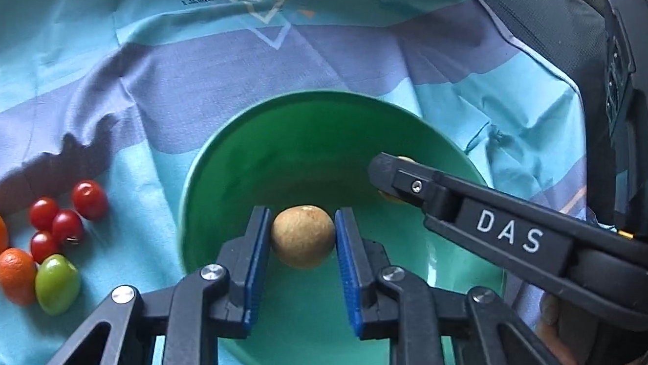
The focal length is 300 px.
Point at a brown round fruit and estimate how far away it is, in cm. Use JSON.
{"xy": [303, 236], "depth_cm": 10.7}
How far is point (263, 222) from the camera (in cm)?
10.9
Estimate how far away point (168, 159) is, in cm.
23.0
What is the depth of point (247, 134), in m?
0.204
